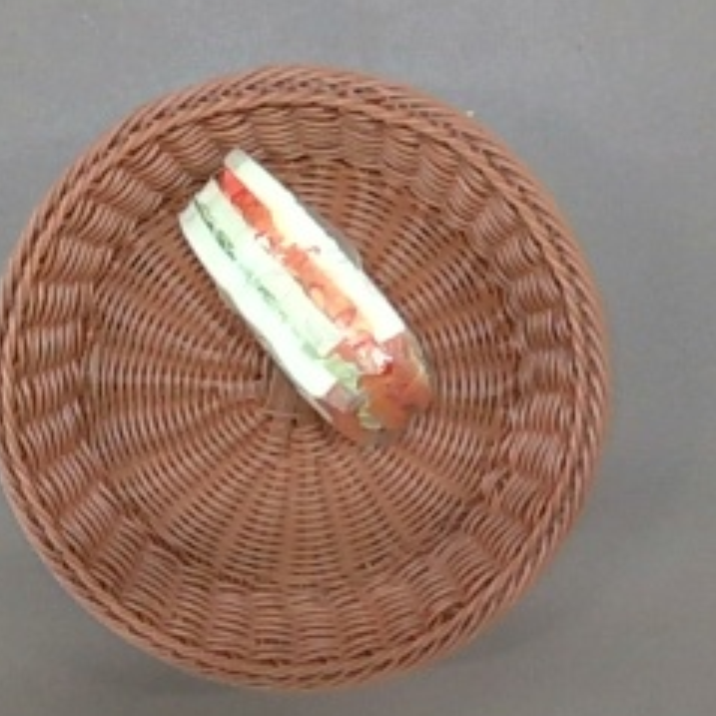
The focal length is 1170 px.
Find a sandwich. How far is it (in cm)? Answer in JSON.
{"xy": [307, 295], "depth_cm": 48.5}
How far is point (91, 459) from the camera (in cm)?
59.1
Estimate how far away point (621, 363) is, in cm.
59.9
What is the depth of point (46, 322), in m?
0.56
